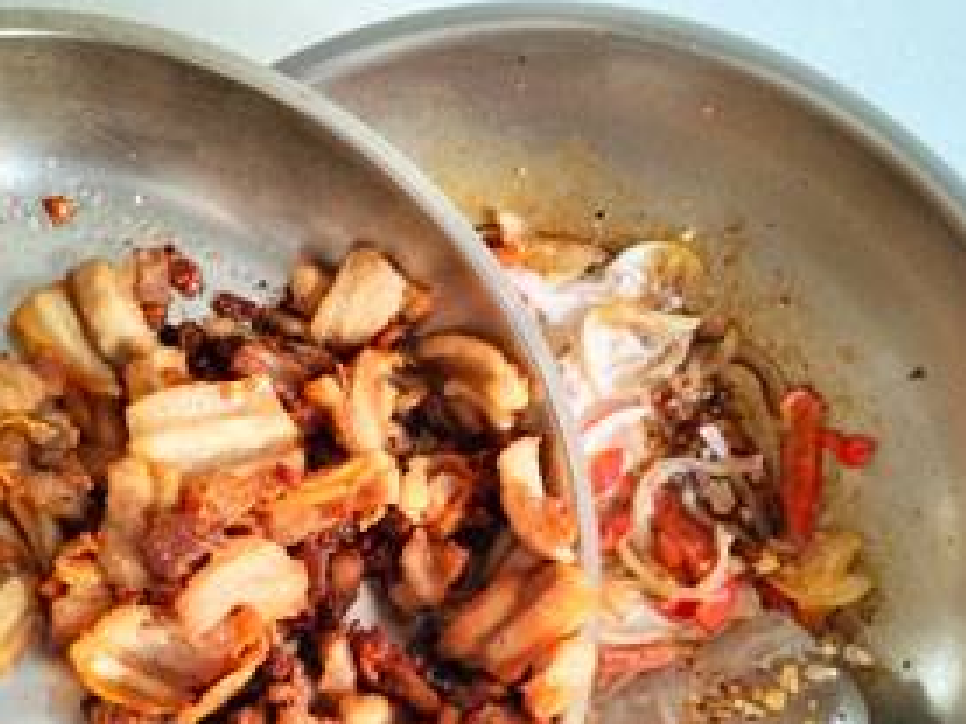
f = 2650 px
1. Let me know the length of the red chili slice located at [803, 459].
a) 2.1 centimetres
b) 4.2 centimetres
b) 4.2 centimetres
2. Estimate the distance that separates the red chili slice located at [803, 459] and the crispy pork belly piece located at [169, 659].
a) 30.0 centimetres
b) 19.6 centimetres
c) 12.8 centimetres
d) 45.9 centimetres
b) 19.6 centimetres
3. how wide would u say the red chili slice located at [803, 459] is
1.1 centimetres
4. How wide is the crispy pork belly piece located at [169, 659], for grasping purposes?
2.5 centimetres
